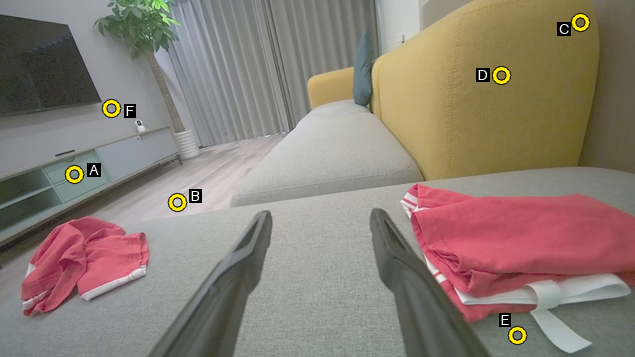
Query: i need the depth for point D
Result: About 45.3 cm.
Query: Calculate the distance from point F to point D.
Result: It comes to 343.1 cm.
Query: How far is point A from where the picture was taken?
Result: Roughly 185.7 cm from the viewpoint.
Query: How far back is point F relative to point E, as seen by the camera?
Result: The gap is 240.2 cm.
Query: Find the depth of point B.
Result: Approximately 181.0 cm.
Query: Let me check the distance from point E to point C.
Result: About 58.4 cm apart.
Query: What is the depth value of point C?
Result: Close to 40.5 cm.
